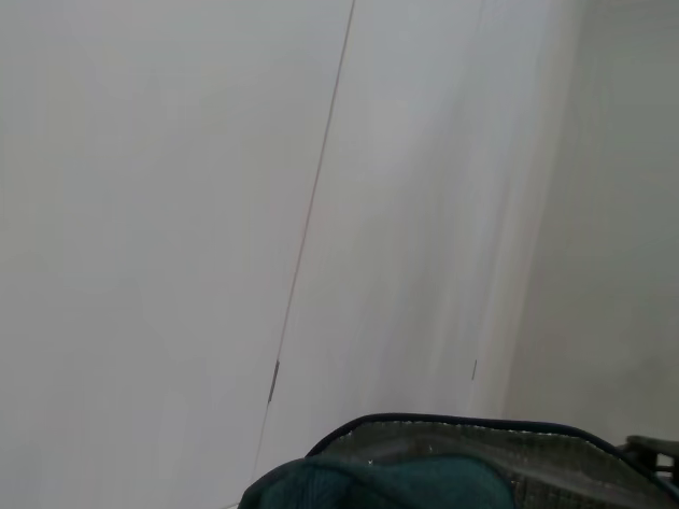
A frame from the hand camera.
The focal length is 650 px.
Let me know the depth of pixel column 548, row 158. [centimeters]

158.0 cm

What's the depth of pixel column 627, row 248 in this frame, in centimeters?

157.0 cm

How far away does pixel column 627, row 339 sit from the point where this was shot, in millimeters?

1547 mm

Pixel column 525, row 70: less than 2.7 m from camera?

yes

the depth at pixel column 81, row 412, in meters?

0.456 m

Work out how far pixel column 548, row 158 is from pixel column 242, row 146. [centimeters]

118.1 cm

